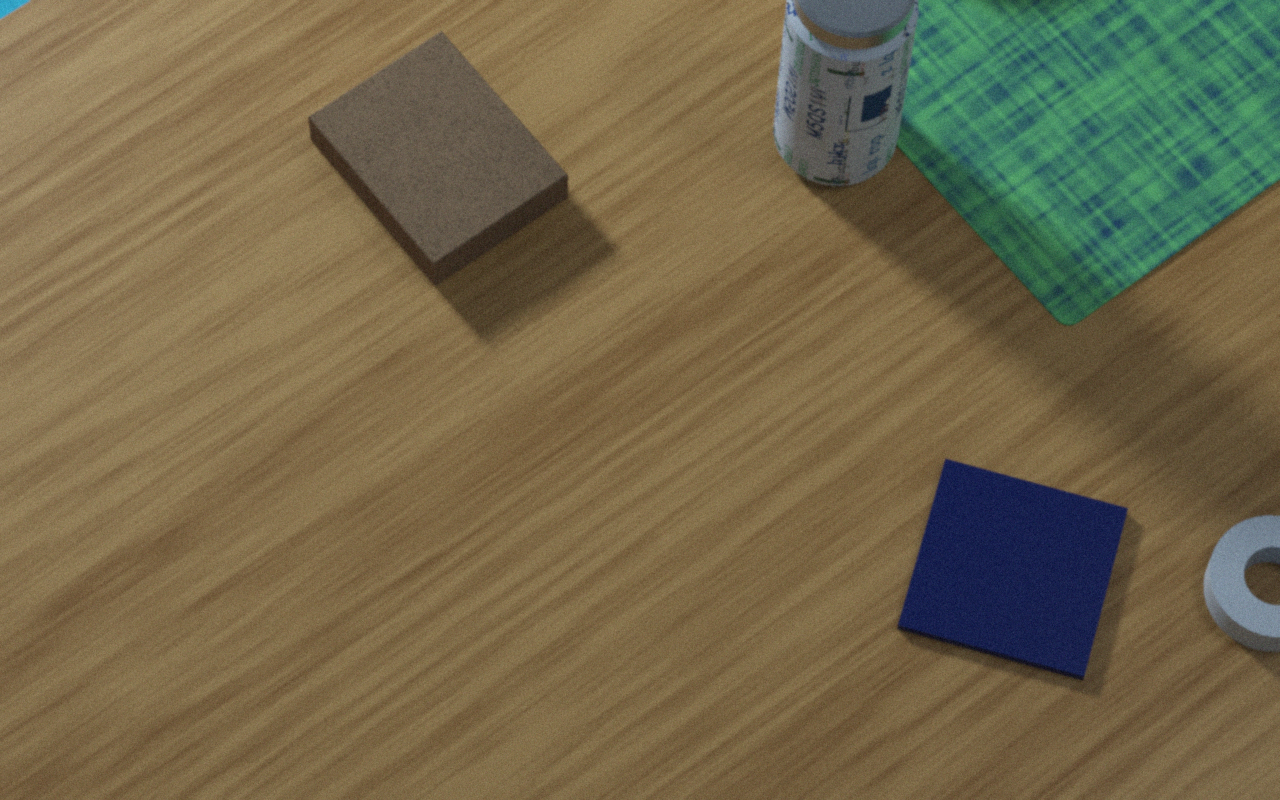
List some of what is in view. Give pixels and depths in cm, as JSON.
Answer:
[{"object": "tile", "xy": [1013, 569], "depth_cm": 194.5}]

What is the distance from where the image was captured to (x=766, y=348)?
2.003 m

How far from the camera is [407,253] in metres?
2.021

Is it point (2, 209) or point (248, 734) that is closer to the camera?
point (248, 734)

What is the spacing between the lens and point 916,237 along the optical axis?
6.672 ft

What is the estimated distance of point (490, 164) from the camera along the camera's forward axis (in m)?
2.018

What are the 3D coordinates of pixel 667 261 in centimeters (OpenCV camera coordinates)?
(1.4, -7.2, 202.4)

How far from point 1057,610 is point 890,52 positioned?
29.1 cm

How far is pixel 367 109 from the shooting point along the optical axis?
2031 mm

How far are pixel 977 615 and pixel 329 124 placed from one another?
0.426 m

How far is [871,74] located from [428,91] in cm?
24.7

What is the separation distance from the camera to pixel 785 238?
2.032m

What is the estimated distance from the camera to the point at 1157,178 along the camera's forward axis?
205.1 cm

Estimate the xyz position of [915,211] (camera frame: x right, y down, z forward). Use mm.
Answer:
(145, -99, 2040)

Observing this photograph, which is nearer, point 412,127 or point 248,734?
point 248,734

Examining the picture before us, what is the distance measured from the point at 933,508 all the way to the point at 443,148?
12.55 inches

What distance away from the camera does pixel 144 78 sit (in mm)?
2066
